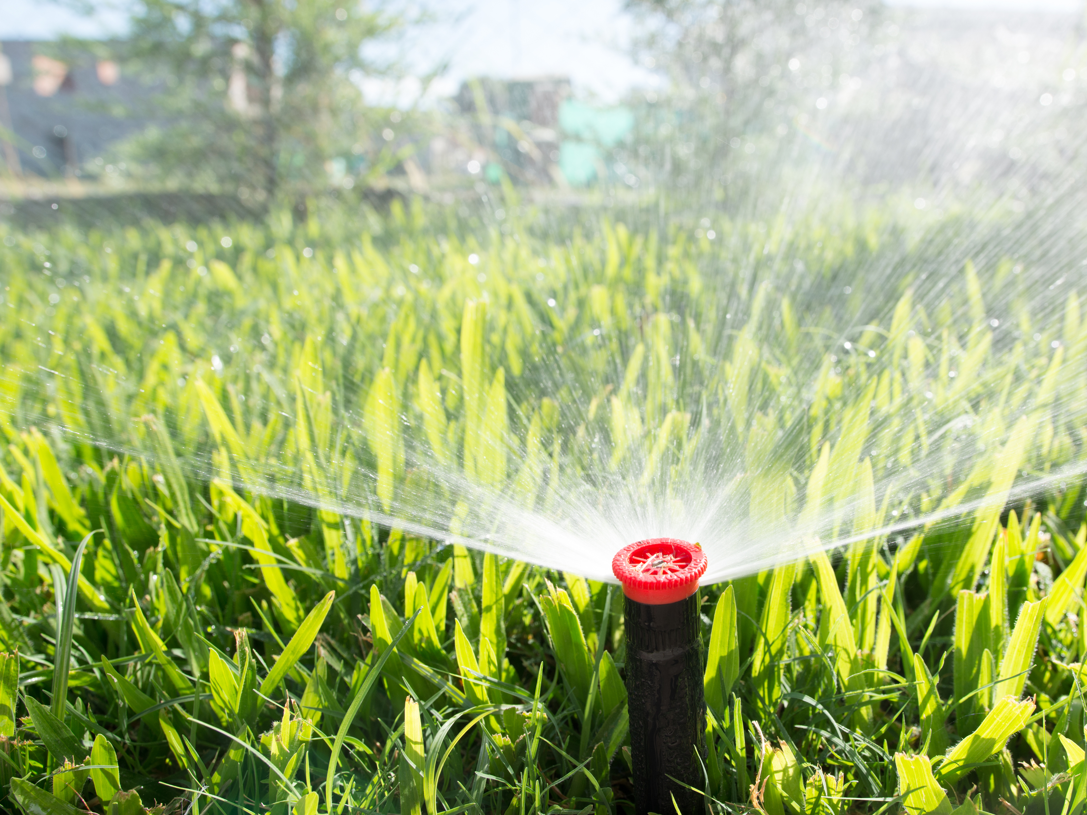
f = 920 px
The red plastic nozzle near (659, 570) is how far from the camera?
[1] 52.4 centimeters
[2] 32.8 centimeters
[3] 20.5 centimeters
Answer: 3
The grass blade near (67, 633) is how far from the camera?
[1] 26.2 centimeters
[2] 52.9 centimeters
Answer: 1
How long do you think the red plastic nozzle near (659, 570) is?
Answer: 2.1 centimeters
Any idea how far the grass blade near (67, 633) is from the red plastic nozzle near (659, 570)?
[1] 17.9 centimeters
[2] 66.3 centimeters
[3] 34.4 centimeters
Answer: 1
